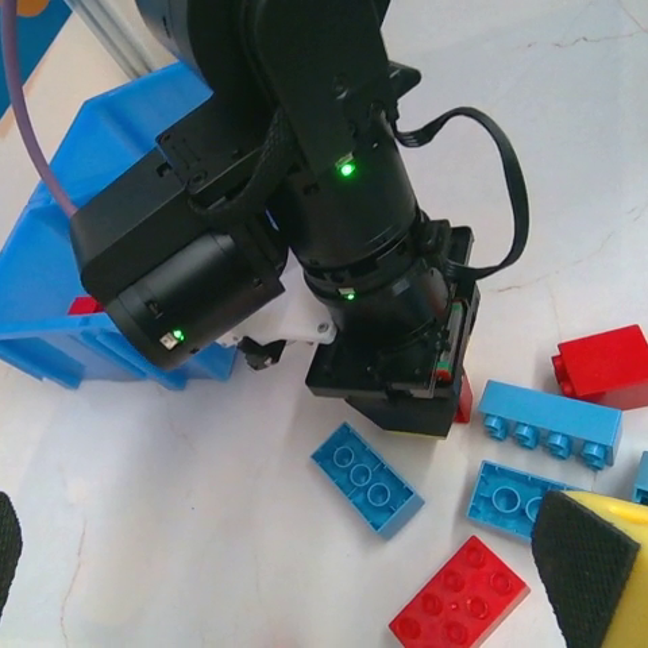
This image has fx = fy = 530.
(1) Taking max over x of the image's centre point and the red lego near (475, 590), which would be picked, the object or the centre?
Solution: The object
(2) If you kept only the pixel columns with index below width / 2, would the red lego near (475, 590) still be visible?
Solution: No
